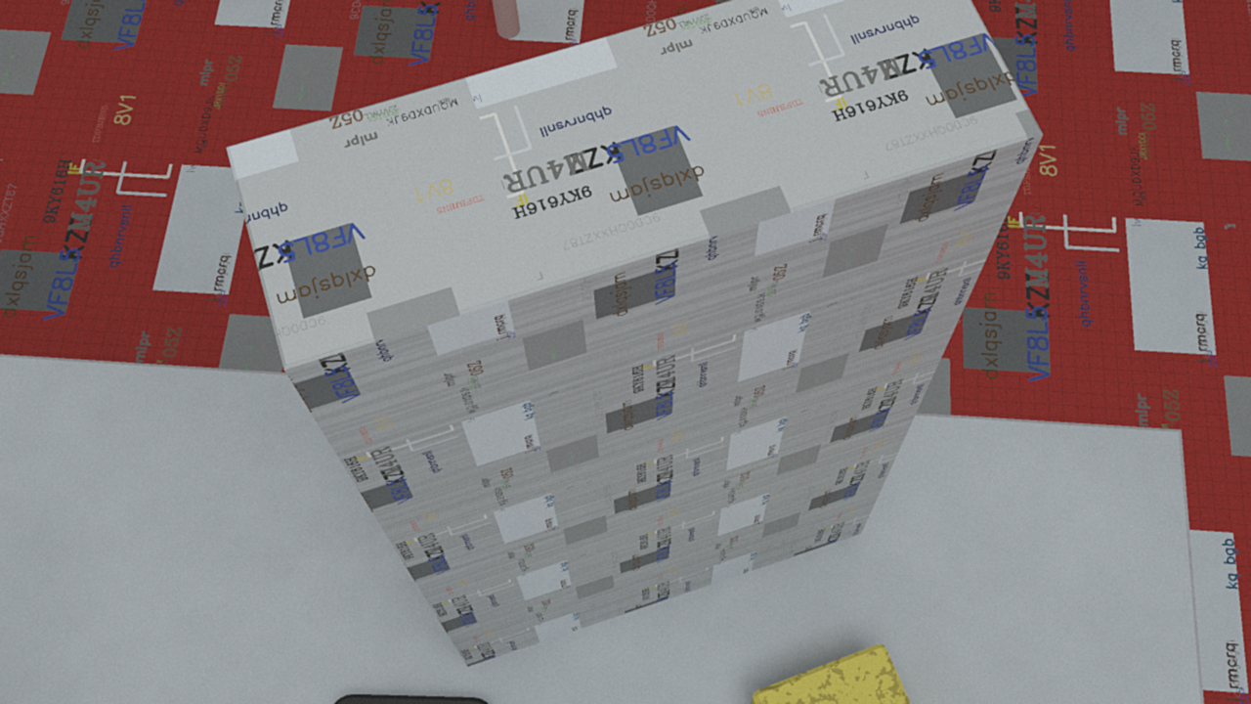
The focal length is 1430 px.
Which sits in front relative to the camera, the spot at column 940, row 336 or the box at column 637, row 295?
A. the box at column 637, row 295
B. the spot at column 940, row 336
A
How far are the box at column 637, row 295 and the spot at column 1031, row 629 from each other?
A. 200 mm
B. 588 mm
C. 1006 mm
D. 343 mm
D
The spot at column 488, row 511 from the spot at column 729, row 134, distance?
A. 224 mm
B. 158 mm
B
